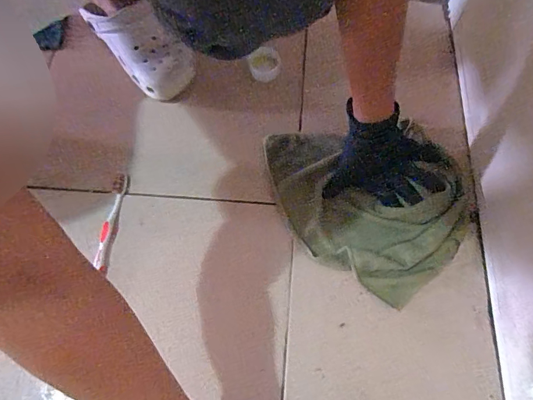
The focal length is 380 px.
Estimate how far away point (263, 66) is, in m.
0.581
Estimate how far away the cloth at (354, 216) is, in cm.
53.6
